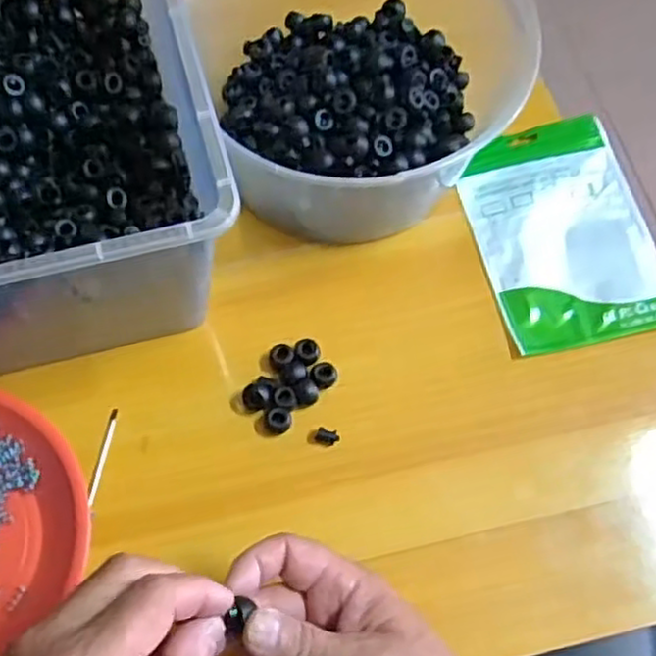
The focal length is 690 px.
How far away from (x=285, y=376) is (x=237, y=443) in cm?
5.5

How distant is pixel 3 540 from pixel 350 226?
12.24 inches

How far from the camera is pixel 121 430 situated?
17.41 inches

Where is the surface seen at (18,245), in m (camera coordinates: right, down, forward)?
(-0.193, -0.050, 0.418)

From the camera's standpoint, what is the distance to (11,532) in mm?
405

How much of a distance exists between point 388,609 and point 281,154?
0.31 meters

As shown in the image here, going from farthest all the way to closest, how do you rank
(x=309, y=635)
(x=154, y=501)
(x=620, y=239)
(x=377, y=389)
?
(x=620, y=239) > (x=377, y=389) > (x=154, y=501) > (x=309, y=635)

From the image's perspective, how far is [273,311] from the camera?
483 mm

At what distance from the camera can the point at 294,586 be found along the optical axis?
1.111ft

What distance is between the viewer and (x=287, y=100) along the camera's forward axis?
1.683ft

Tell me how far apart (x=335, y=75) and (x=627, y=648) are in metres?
0.43

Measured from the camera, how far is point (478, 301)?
19.81 inches

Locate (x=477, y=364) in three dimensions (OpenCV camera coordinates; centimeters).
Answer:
(9.8, 2.7, 48.4)

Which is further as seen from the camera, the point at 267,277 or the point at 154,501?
the point at 267,277

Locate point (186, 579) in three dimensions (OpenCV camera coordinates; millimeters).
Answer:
(-60, 107, 280)

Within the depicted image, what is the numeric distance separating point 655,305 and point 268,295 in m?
0.26

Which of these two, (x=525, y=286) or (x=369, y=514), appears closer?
(x=369, y=514)

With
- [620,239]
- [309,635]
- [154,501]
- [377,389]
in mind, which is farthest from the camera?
[620,239]

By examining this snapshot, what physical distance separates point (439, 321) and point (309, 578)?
221 millimetres

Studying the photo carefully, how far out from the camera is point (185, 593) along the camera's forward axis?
10.89 inches

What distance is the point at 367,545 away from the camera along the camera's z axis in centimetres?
43.5

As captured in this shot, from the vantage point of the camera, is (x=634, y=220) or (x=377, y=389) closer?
(x=377, y=389)

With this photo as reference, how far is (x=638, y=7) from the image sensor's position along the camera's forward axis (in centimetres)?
166.6
